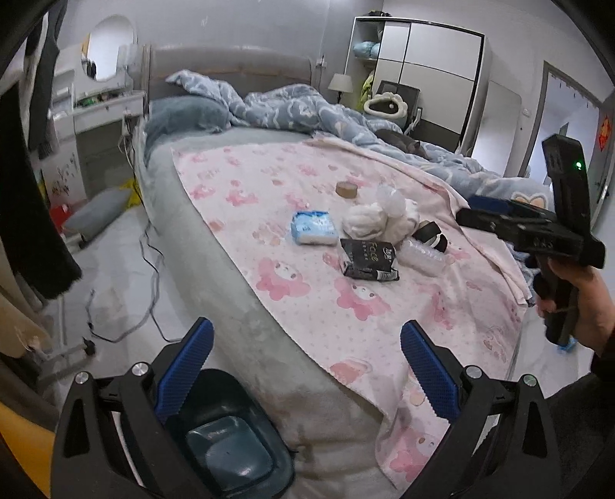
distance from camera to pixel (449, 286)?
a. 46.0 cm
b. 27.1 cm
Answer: b
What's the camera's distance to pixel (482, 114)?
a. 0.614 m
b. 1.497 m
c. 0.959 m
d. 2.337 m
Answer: b
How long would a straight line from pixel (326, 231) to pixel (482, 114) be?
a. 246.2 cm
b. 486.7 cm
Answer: a
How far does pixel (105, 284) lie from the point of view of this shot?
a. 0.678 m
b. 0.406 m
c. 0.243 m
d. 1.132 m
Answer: a
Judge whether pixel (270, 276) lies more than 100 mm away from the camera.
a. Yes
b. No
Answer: a
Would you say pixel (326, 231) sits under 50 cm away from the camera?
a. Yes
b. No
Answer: a
